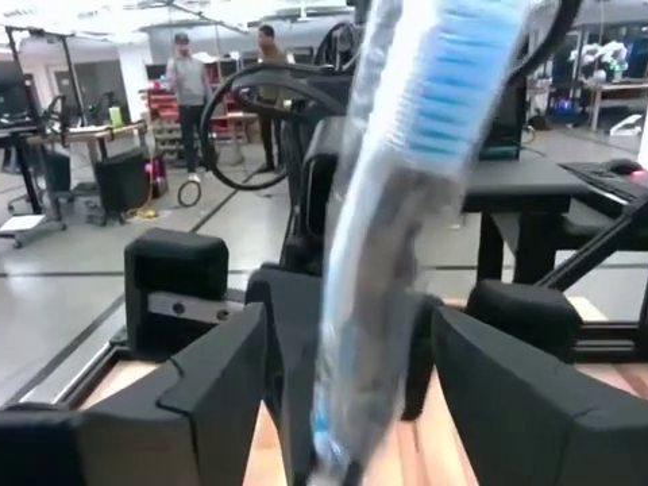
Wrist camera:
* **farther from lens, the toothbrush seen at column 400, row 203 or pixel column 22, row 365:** Pixel column 22, row 365
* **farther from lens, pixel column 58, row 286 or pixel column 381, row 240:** Pixel column 58, row 286
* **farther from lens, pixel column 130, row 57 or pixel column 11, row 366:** Pixel column 130, row 57
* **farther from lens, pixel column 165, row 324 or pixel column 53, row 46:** Pixel column 53, row 46
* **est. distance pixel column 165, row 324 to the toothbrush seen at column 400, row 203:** 0.14 m
